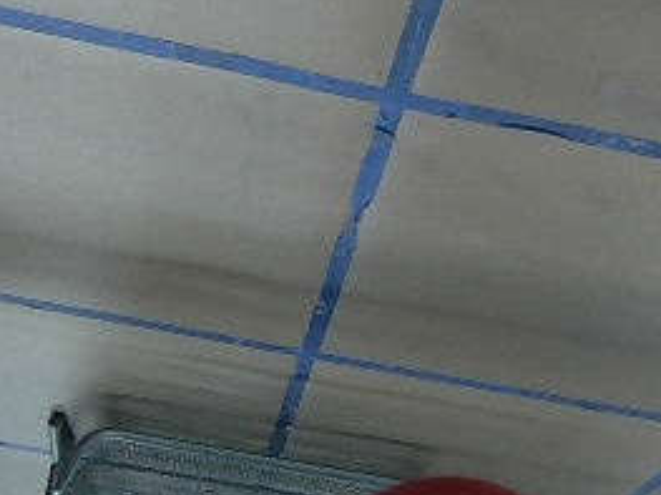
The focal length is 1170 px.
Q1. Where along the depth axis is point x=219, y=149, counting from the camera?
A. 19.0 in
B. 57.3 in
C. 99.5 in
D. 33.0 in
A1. A.

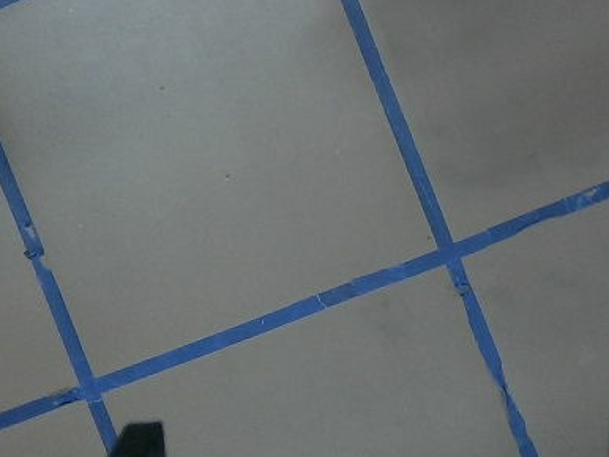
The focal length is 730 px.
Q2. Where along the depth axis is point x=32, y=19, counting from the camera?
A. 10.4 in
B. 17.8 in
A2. B.

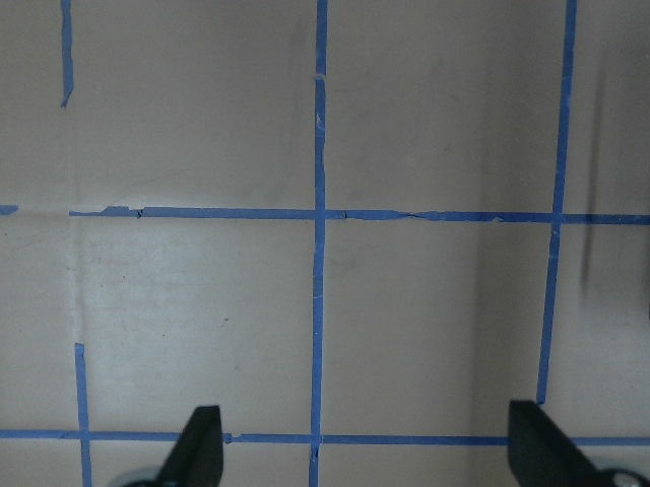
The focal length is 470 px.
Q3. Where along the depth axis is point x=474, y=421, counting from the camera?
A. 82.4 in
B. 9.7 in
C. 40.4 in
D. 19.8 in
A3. D.

